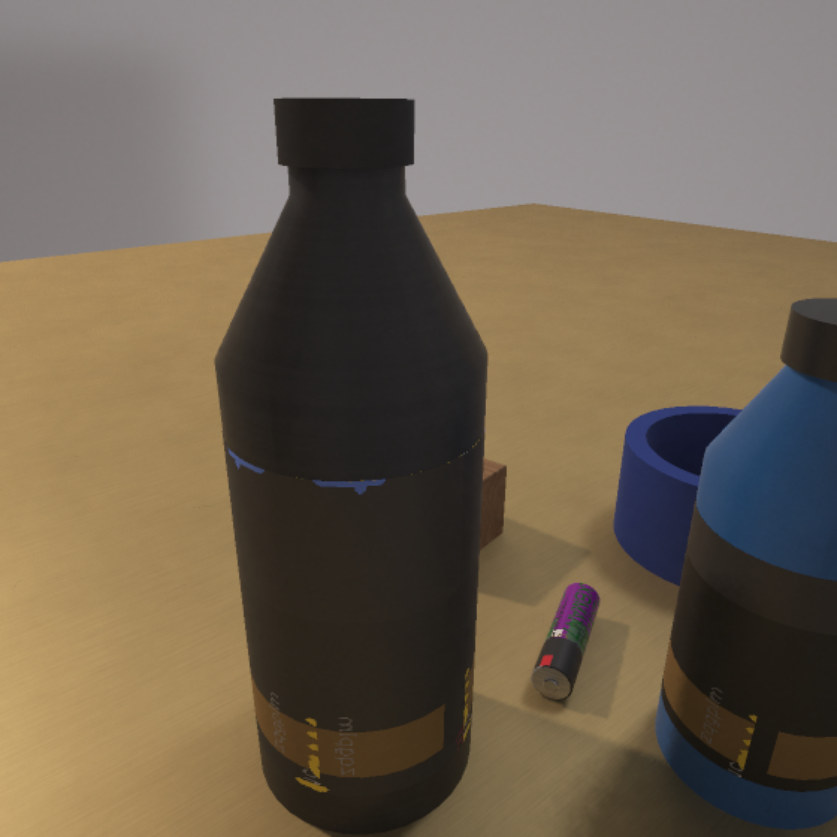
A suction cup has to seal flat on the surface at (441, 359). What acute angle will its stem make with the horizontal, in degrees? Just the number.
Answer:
28
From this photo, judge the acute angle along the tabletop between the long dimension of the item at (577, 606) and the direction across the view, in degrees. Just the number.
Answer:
66
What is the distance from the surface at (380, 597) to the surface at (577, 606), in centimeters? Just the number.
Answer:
12.4
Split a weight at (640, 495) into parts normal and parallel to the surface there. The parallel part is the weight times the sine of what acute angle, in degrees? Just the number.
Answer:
90
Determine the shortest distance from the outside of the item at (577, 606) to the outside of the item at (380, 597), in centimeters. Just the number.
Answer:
2.5
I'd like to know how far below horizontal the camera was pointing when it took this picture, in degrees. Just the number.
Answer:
24
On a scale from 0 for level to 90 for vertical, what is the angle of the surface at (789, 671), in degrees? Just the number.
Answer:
90
